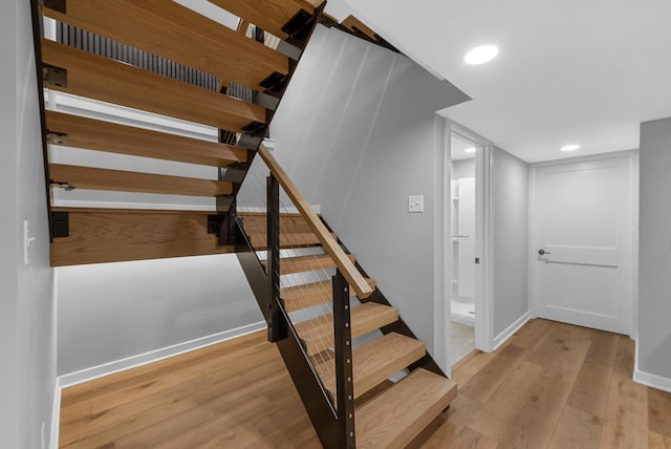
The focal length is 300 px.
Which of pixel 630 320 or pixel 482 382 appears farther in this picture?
pixel 630 320

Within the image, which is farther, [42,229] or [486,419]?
[486,419]

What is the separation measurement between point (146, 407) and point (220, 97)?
2.19m

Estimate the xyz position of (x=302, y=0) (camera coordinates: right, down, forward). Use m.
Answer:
(-0.13, -0.89, 1.19)

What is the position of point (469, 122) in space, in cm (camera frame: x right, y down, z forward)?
(113, -86, 250)

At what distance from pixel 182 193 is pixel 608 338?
4464 millimetres

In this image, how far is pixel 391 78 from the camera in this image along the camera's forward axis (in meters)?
2.63

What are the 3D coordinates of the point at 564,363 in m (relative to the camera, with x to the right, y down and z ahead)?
(2.07, 1.26, 2.69)

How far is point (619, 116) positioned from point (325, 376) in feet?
9.66

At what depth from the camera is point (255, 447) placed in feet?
5.64

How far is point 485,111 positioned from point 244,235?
6.81 feet

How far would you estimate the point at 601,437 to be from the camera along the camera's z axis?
5.85 ft

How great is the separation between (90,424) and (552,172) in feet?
17.0

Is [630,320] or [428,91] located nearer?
[428,91]

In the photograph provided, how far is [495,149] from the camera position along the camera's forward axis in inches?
123

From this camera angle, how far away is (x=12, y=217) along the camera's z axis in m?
0.65

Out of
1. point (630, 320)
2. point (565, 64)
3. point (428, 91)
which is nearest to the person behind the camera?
point (565, 64)

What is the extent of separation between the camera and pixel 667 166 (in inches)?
89.7

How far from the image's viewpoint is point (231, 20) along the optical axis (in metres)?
3.25

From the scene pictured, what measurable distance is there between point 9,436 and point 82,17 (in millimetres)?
1294

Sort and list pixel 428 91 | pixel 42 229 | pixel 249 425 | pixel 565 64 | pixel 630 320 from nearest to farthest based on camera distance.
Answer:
pixel 42 229
pixel 565 64
pixel 249 425
pixel 428 91
pixel 630 320

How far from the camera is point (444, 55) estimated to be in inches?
61.8

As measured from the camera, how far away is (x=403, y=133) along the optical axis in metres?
2.49
